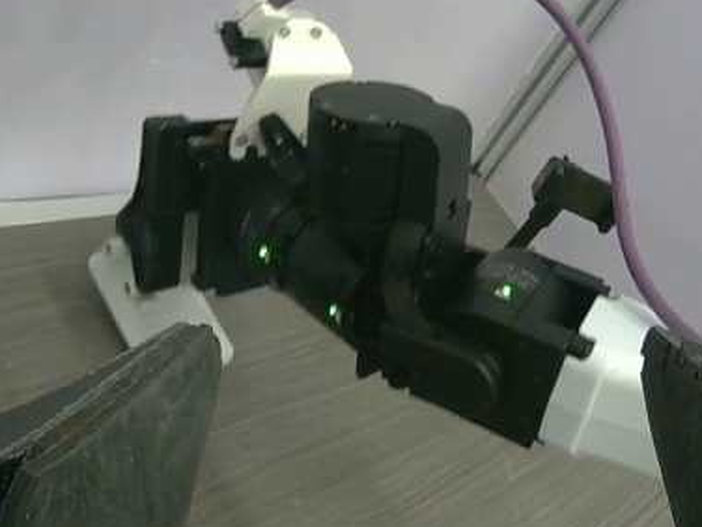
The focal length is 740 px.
The 3D distance between the stand at x=155, y=313 and pixel x=549, y=320 comes to 30.1 cm.
The 3D distance between pixel x=493, y=385 and pixel x=180, y=483 comes to 18.1 cm.
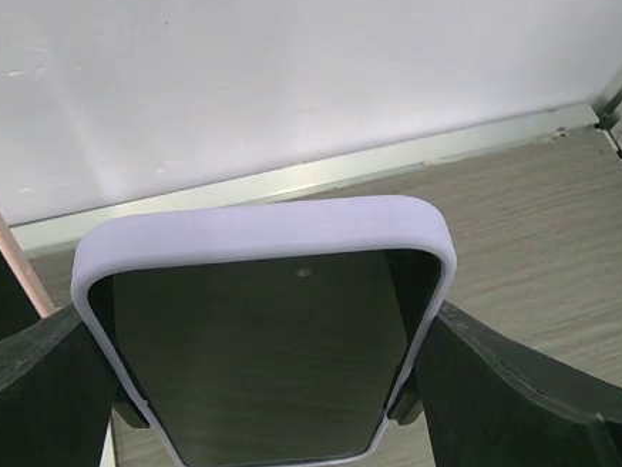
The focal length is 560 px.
The 3D distance between the phone at x=268, y=355 and pixel x=208, y=101 comes to 26.0 cm.
The 3D distance between pixel x=541, y=232 and pixel x=222, y=262 comes to 35.8 cm.
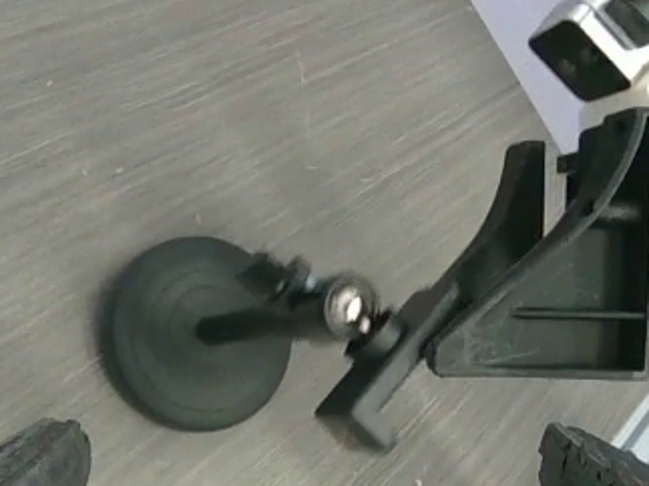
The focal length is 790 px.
The 3D distance between the stand at x=181, y=374 and pixel x=97, y=390 comes to 4.6 cm.
The 3D distance between pixel x=119, y=83 and pixel x=459, y=59 comes to 32.6 cm.
